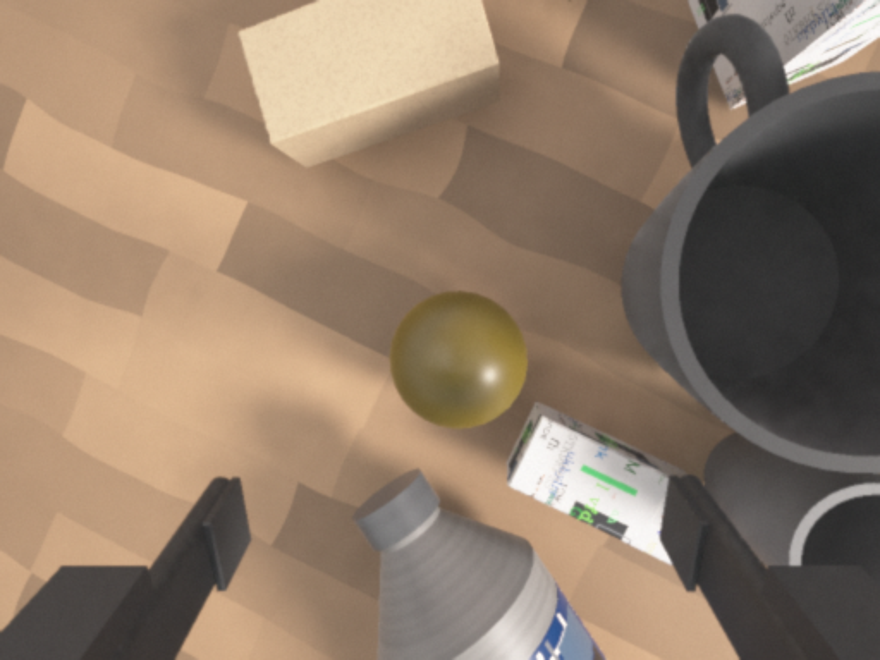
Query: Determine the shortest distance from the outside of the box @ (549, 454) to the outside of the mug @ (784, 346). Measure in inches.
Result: 1.2 inches
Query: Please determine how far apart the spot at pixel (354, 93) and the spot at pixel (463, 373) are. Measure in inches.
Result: 4.1 inches
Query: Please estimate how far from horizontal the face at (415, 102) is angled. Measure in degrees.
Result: 89°
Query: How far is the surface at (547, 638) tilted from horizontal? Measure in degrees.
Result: 53°
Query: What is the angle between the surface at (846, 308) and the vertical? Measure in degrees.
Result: 8°
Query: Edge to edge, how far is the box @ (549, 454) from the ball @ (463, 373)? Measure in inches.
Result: 0.5 inches
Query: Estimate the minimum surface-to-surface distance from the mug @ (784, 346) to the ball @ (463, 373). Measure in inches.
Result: 1.5 inches
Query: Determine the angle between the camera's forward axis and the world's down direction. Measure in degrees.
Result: 8°
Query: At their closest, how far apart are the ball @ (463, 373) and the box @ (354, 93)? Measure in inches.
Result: 2.7 inches
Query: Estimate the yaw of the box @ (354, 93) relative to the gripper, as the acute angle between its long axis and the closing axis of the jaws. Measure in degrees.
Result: 16°
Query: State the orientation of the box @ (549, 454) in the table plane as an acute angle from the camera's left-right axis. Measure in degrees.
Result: 24°
